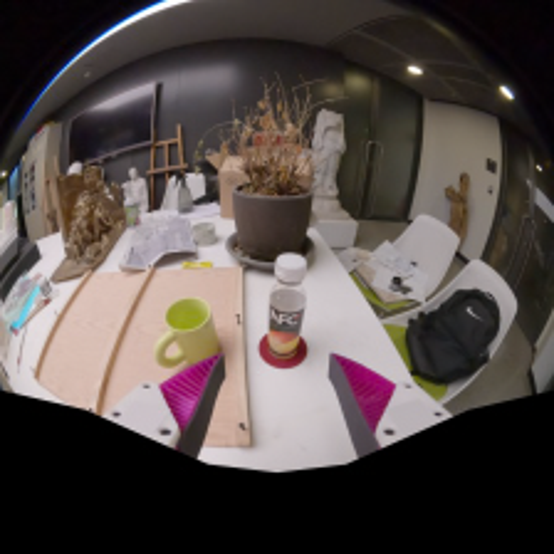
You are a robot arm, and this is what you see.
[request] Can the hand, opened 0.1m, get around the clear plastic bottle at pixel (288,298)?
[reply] yes
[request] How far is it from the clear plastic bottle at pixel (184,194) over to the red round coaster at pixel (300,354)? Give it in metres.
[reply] roughly 0.92m
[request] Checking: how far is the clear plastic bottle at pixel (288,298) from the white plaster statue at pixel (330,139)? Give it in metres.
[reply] roughly 2.13m
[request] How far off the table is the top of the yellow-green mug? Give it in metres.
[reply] roughly 0.10m
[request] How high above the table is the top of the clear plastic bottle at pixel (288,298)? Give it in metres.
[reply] roughly 0.19m
